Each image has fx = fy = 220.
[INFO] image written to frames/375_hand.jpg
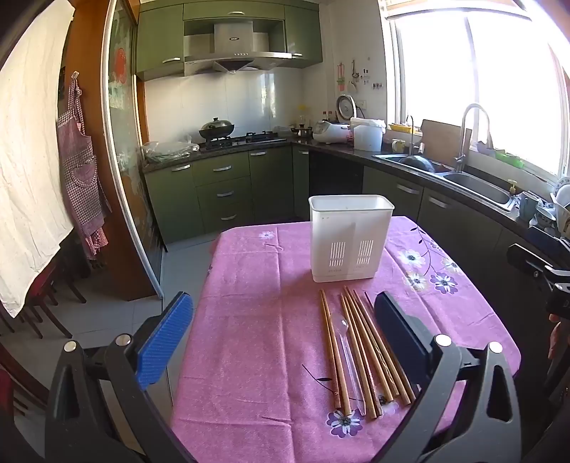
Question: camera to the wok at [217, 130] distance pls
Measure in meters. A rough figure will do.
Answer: 1.6 metres

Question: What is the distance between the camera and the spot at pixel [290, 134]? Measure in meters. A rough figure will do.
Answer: 2.1 metres

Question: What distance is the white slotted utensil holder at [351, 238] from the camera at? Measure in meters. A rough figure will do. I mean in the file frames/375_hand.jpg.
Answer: 0.4 metres

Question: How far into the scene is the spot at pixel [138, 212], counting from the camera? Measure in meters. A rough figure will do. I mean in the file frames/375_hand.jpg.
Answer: 1.2 metres

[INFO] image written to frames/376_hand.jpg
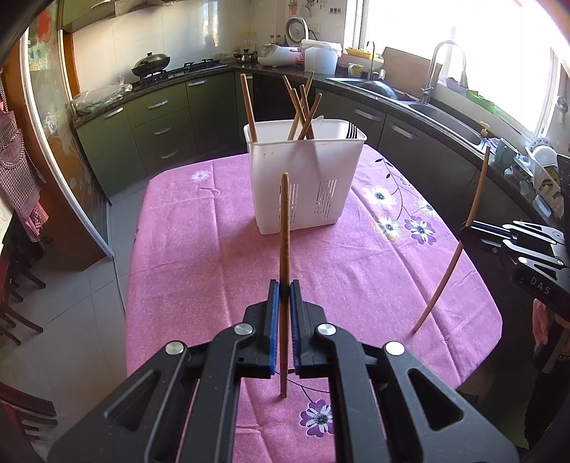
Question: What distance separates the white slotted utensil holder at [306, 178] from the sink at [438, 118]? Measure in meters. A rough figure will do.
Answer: 1.0 metres

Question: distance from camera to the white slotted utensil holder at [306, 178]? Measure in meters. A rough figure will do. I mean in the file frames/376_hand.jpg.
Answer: 0.3 metres

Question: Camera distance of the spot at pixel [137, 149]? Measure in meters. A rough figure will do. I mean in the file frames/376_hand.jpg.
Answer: 1.3 metres

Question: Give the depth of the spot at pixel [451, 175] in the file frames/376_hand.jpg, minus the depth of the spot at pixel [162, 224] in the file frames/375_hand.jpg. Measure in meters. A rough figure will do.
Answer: -1.1 metres

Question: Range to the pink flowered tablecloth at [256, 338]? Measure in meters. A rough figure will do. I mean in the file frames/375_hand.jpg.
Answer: 0.3 metres

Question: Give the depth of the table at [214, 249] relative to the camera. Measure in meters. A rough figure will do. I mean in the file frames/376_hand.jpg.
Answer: 0.3 metres

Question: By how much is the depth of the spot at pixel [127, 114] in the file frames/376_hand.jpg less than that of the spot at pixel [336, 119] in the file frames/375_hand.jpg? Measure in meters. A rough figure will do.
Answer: 0.8 metres

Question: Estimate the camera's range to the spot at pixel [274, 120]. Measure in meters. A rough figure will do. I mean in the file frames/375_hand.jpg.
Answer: 2.2 metres

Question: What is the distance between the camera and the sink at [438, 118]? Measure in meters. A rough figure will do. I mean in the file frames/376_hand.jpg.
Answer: 0.8 metres

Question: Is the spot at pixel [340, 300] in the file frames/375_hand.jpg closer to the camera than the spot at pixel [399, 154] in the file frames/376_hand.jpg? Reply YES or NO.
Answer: YES

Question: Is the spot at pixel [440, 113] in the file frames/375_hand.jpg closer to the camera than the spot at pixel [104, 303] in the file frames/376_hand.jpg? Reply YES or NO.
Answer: NO

